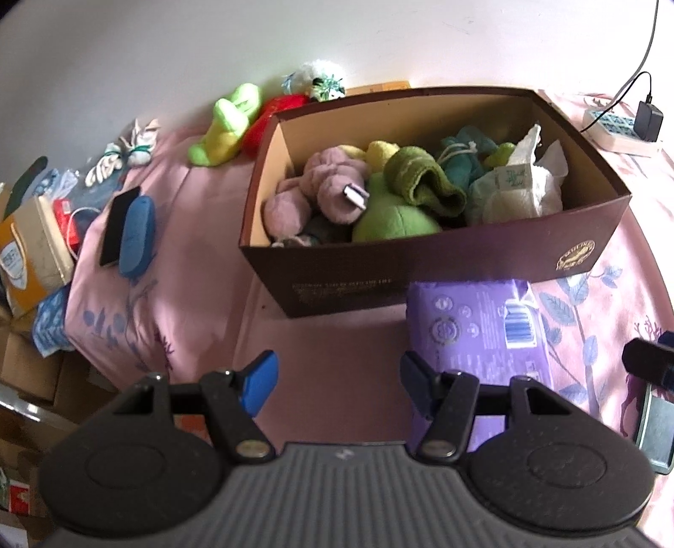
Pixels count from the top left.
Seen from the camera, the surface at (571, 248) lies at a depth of 20.8 centimeters.
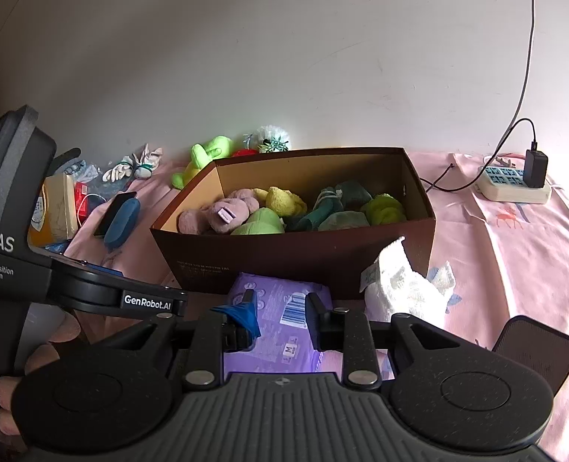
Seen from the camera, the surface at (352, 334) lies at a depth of 7.8 centimeters.
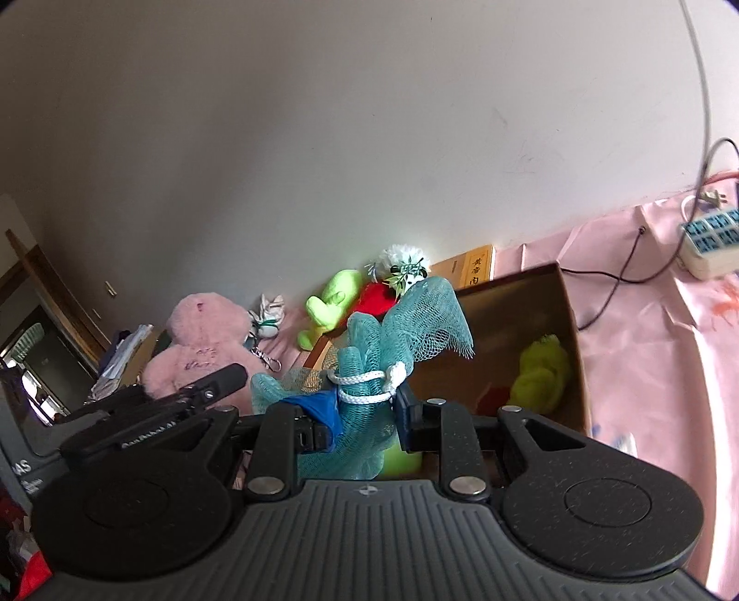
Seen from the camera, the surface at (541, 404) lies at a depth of 28.4 centimeters.
